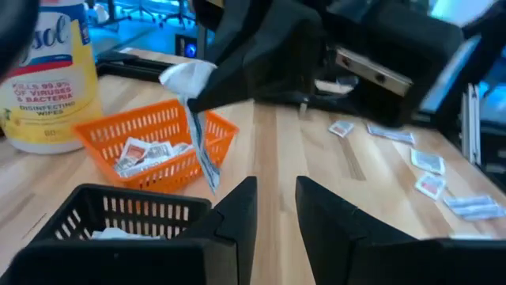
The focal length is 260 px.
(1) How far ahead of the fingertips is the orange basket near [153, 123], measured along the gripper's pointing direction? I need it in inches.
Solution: 9.4
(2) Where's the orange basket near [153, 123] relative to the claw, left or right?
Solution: left
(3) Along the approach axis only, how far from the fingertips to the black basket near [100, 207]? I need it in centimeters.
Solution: 9.3
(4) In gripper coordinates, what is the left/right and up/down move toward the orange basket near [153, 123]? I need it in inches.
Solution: left by 5.8 and down by 1.4
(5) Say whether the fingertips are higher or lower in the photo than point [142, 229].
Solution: higher
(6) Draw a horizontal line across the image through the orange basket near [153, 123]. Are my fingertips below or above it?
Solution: below
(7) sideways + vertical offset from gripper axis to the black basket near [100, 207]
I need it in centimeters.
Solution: left by 14.5 and down by 7.1
